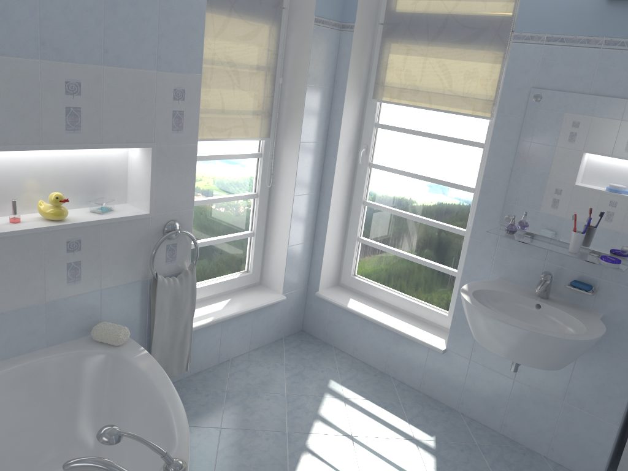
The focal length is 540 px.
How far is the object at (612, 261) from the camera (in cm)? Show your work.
Opposite edges: (600, 258), (621, 262)
Physical span ~ 9.5 cm
Apparent span = sqrt((621 - 600)**2 + (262 - 258)**2) = 21 px
Distance from the camera = focal length * physical span / apparent span = 540 * 9.5 / 21 = 244.3 cm
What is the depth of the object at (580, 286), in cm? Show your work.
Opposite edges: (570, 282), (592, 289)
Physical span ~ 11.2 cm
Apparent span = sqrt((592 - 570)**2 + (289 - 282)**2) = 23 px
Distance from the camera = focal length * physical span / apparent span = 540 * 11.2 / 23 = 263.0 cm
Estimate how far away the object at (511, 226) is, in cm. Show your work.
Opposite edges: (511, 215), (511, 234)
Physical span ~ 9.3 cm
Apparent span = 234 - 215 = 19 px
Distance from the camera = focal length * physical span / apparent span = 540 * 9.3 / 19 = 264.3 cm
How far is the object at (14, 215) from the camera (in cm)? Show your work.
Opposite edges: (14, 199), (14, 223)
Physical span ~ 9.7 cm
Apparent span = 223 - 199 = 24 px
Distance from the camera = focal length * physical span / apparent span = 540 * 9.7 / 24 = 218.2 cm
